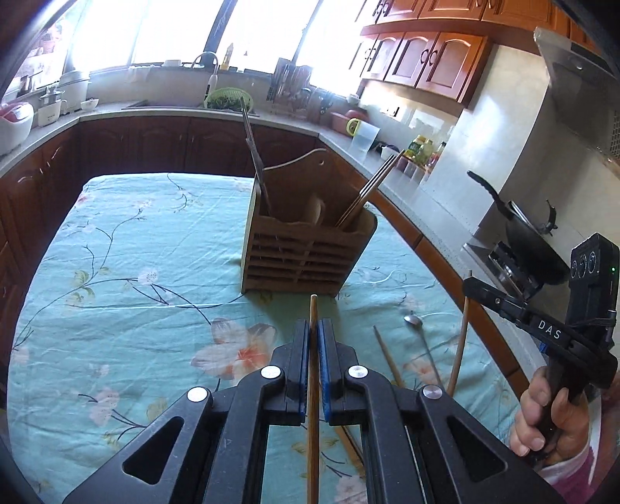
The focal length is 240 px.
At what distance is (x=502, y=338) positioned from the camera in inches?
15.74

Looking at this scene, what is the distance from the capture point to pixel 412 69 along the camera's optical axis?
91.7 cm

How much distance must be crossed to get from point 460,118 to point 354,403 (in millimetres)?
1178

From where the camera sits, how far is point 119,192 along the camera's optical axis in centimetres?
36.7

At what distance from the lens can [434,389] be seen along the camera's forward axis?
2.42 inches

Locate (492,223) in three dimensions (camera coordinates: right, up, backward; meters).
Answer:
(0.702, 0.164, -0.754)

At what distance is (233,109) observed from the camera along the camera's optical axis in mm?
1217

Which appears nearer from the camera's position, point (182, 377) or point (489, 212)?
point (182, 377)

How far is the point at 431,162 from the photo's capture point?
3.651 feet

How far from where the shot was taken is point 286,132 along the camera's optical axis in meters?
1.23

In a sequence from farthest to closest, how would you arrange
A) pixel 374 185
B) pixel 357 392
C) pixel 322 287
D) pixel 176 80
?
1. pixel 176 80
2. pixel 322 287
3. pixel 374 185
4. pixel 357 392

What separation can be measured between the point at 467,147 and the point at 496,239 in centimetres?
41.1

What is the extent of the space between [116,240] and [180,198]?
17.2 cm

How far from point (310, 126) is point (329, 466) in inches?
63.66

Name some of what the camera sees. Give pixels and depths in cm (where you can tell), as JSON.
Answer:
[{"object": "wooden utensil holder", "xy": [306, 256], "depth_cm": 30.8}, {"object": "wooden chopstick", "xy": [313, 310]}, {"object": "black pan", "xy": [531, 240]}, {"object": "teal floral cloth", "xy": [136, 271], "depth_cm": 26.8}, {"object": "loose chopstick", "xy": [387, 356], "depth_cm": 33.0}]

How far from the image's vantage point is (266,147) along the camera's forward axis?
4.102ft

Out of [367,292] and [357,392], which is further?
[367,292]

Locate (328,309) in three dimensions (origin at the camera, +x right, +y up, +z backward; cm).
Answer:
(2.0, -6.9, -36.3)
